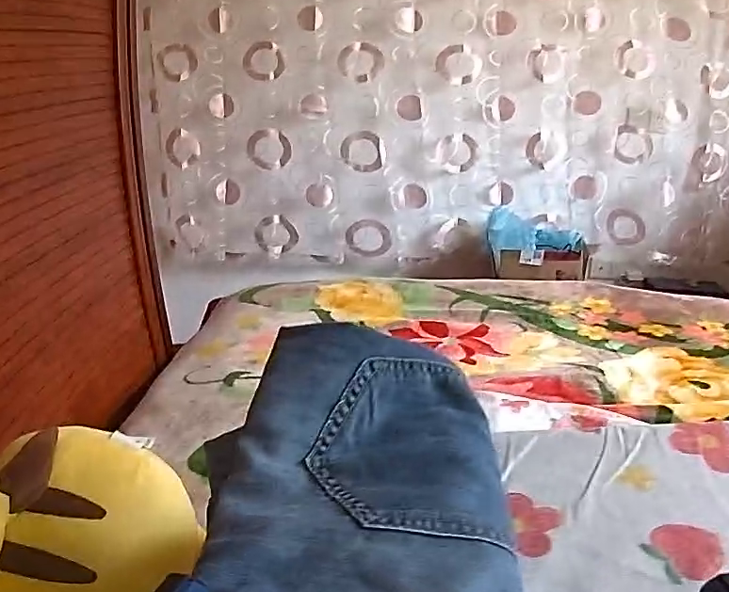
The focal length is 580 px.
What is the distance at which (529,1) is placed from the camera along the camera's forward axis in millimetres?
1730

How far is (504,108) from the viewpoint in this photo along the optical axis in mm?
1875

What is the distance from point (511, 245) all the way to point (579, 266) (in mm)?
237

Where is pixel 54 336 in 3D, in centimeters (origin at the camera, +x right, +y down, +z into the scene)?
(-47.5, 3.7, 80.0)

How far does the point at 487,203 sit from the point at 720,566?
1.817m

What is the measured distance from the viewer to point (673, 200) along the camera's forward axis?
6.213ft

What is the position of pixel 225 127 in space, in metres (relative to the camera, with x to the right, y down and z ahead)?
(-0.487, -0.595, 1.931)

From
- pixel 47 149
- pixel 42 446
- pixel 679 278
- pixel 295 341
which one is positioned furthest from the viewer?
pixel 679 278

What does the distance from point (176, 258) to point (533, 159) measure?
1.316m

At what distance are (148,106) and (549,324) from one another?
155.4 cm

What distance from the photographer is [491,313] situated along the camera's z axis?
1230mm

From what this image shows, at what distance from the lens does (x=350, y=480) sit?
0.922 feet

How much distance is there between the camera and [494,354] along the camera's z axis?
1065mm

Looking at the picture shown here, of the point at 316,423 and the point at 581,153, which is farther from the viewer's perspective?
the point at 581,153

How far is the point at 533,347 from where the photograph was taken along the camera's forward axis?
1.090 meters

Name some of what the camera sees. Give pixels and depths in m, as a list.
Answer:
- yellow plush toy (25, 569): 0.372 m
- folded jeans (364, 541): 0.237 m

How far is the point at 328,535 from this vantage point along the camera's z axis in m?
0.241

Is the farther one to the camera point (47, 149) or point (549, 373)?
point (549, 373)
